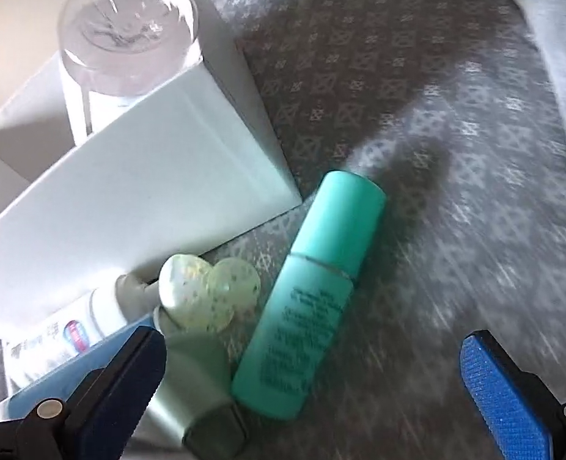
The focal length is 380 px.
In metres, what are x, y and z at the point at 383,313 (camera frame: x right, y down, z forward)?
(0.047, 0.039, 0.171)

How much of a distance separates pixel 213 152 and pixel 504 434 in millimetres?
169

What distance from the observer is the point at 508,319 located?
14.1cm

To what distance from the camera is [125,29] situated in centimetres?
14.0

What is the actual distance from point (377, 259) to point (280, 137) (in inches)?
4.69

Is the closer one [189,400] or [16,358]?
[189,400]

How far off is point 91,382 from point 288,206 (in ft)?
0.53

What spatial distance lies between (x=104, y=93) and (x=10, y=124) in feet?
0.90

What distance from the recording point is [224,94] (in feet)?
0.53

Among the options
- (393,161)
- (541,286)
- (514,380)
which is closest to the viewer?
(514,380)

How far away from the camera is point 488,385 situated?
83 millimetres

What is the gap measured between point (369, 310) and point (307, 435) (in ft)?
0.22

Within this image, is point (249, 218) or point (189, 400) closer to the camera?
point (189, 400)

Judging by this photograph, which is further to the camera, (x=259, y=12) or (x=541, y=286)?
(x=259, y=12)

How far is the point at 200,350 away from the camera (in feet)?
0.54

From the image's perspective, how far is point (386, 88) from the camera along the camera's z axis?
23.3 cm

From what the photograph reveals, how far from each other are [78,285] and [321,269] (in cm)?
16.8

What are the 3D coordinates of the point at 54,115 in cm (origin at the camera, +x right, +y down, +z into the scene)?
(-23.5, -11.4, 31.9)

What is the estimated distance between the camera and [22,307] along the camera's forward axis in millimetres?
227

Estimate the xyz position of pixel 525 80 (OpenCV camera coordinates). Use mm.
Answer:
(151, -94, 186)

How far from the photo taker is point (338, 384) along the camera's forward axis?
16.5 centimetres

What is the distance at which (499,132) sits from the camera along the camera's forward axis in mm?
180

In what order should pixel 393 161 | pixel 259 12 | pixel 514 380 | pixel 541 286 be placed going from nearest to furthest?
pixel 514 380 → pixel 541 286 → pixel 393 161 → pixel 259 12
